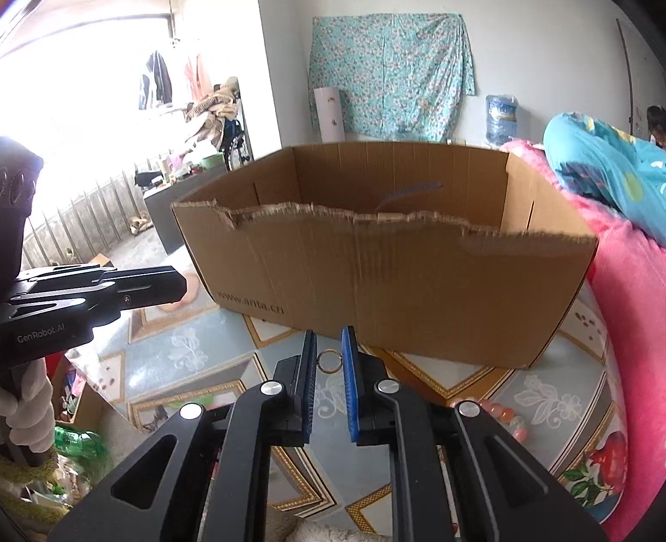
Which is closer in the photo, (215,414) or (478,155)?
(215,414)

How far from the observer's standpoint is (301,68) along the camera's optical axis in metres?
1.68

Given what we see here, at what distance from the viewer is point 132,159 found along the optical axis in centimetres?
177.3

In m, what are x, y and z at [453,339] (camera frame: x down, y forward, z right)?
(0.045, 0.157, 0.080)

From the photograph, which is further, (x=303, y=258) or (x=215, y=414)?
(x=303, y=258)

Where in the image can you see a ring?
[329,361]

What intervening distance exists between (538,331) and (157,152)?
2.91 metres

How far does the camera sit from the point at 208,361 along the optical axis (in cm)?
19.6

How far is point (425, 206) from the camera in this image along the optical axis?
31.9cm

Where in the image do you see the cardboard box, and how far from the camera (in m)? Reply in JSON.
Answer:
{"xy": [373, 264], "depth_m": 0.145}

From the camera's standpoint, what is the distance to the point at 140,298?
0.12 meters

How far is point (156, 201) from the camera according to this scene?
123.4 centimetres

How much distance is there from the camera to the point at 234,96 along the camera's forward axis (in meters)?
1.78

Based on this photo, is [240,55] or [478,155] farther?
[240,55]

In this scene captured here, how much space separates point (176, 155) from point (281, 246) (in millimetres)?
1754

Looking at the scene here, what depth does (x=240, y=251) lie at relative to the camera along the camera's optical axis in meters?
0.18

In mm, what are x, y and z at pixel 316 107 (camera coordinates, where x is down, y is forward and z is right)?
(-1309, 1816, -121)

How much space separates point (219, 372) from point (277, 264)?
10.1cm

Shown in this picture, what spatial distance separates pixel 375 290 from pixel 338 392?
74 millimetres
